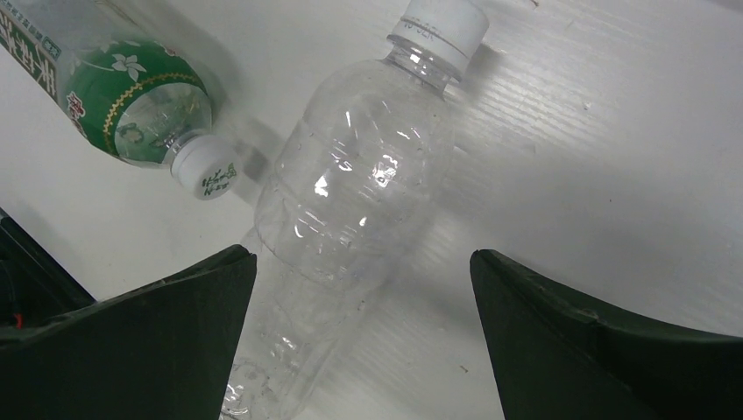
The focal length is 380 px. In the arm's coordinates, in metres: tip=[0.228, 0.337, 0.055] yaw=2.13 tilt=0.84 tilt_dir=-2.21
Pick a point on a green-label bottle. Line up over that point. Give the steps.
Green-label bottle: at (127, 89)
Where the gripper would land: (388, 240)
Error right in the picture ≈ -0.111 m
Error up in the picture ≈ 0.069 m
Picture right, in the arm's axes = (cos(yaw), sin(yaw)) = (cos(2.13), sin(2.13)) = (-0.531, 0.848)
Picture up, in the arm's axes = (-sin(yaw), cos(yaw)) = (-0.848, -0.531)
Move = error right × picture right + error up × picture up = -0.111 × (-0.531, 0.848) + 0.069 × (-0.848, -0.531) = (0.000, -0.131) m
New position = tip + move = (0.228, 0.337) + (0.000, -0.131) = (0.228, 0.206) m
Length of the move = √(0.000² + (-0.131)²) = 0.131 m
Already lined up (within 0.02 m)? 0.131 ≥ 0.02, so no
